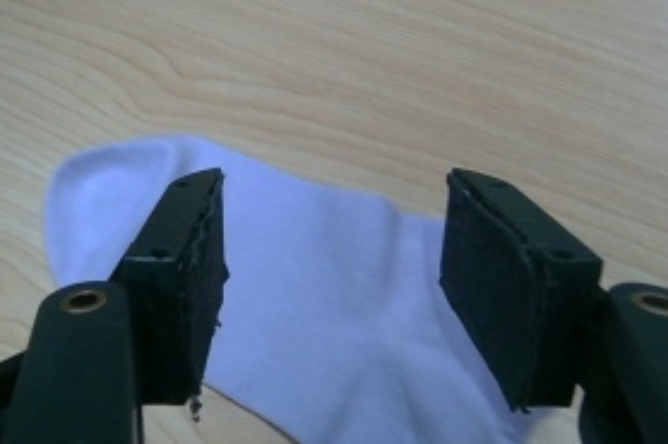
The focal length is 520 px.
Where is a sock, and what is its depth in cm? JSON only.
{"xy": [344, 358], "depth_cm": 16.1}
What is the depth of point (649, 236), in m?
0.181
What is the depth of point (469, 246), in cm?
9.2
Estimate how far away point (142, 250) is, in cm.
7.4
